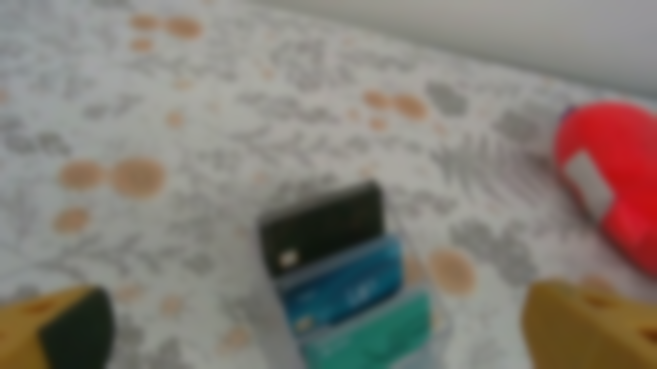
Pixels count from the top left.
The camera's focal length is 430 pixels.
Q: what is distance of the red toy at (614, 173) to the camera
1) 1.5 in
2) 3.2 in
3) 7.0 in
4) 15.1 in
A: 4
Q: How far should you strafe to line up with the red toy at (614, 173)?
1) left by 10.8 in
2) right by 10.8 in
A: 2
